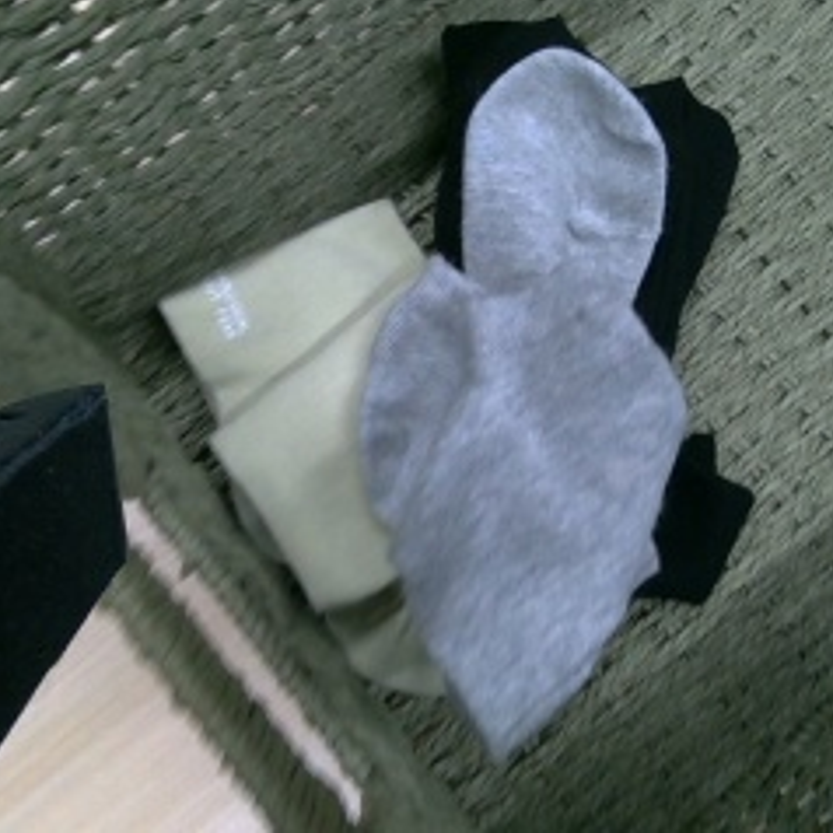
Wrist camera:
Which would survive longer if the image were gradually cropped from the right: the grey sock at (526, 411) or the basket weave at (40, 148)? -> The basket weave.
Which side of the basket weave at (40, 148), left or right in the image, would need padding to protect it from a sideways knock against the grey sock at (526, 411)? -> Right.
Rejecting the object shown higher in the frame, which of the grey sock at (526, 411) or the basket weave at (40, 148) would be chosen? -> The grey sock.
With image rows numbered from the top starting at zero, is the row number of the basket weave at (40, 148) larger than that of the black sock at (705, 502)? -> No.
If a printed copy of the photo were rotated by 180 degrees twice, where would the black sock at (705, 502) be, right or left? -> Right.
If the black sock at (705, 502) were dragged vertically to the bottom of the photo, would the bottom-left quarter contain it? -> No.
